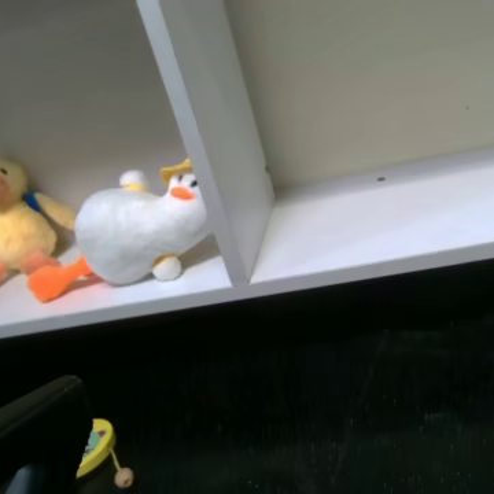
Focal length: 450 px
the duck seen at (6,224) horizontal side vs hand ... Left
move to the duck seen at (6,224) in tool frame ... Left by 0.285 m, down by 0.103 m and forward by 0.302 m
